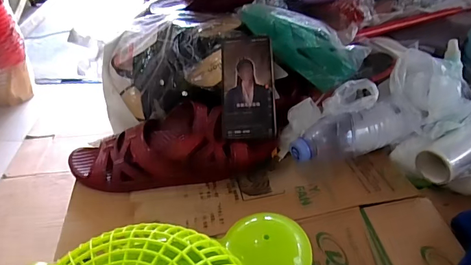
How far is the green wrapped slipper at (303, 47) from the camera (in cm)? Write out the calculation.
Edge pixels: (240, 9), (355, 74)
True size parallel to the image plane ≈ 20.8 cm
Size in pixels = √((355 − 240)² + (74 − 9)²) = 132 px
Focal length ≈ 370 px
Depth = focal length × true size / size in pixels = 370 × 20.8 / 132 = 58.3 cm
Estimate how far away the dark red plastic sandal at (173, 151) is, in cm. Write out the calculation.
Edge pixels: (68, 163), (276, 139)
True size parallel to the image plane ≈ 30.1 cm
Size in pixels = √((276 − 68)² + (163 − 139)²) = 209 px
Depth = focal length × true size / size in pixels = 370 × 30.1 / 209 = 53.3 cm
